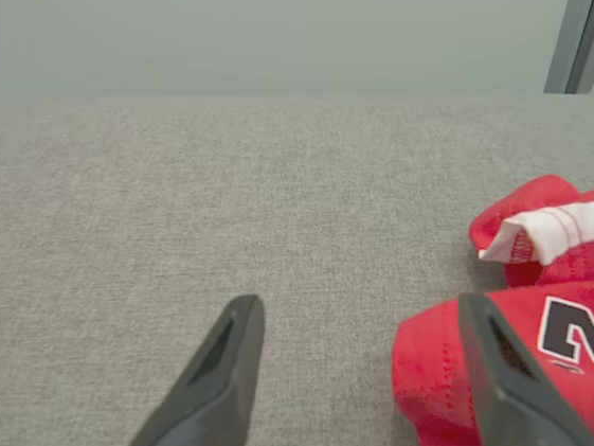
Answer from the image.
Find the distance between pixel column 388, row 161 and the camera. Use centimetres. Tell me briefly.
The scene depth at pixel column 388, row 161 is 25.4 cm.

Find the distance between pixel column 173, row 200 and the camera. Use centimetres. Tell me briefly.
The scene depth at pixel column 173, row 200 is 23.5 cm.

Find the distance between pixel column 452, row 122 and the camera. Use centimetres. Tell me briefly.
The scene depth at pixel column 452, row 122 is 29.3 cm.

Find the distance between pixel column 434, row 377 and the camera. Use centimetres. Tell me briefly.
The scene depth at pixel column 434, row 377 is 11.4 cm.

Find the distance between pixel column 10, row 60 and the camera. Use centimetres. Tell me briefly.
The scene depth at pixel column 10, row 60 is 61.4 cm.

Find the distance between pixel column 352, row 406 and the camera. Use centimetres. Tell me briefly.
The scene depth at pixel column 352, row 406 is 14.4 cm.

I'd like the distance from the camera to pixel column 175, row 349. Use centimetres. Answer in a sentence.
Seen from the camera, pixel column 175, row 349 lies at a depth of 16.7 cm.

